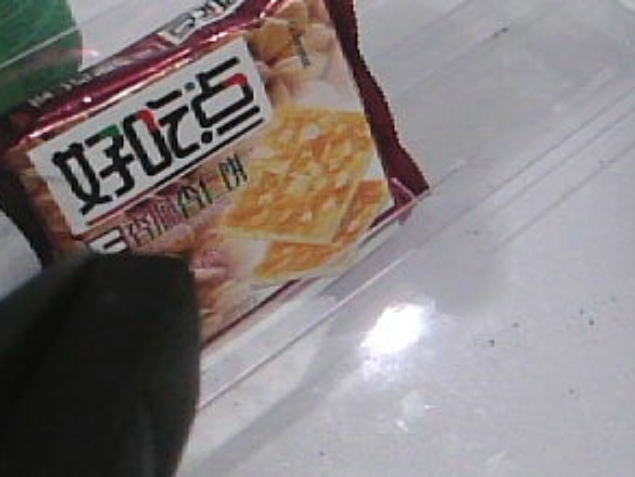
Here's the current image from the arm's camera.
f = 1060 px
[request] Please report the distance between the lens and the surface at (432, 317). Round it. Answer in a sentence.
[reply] The surface at (432, 317) is at a depth of 44 centimeters.
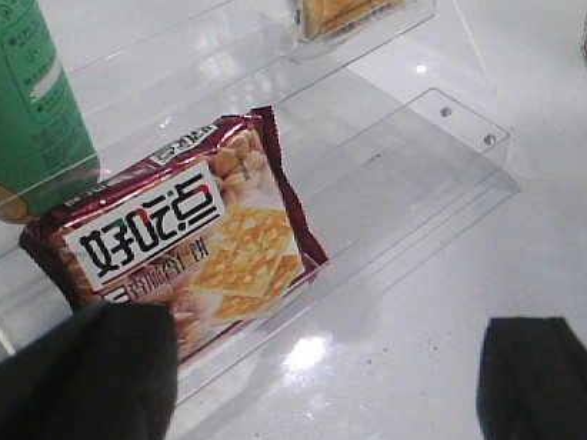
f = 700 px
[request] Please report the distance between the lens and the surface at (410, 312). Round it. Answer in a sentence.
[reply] The surface at (410, 312) is at a depth of 44 centimeters.
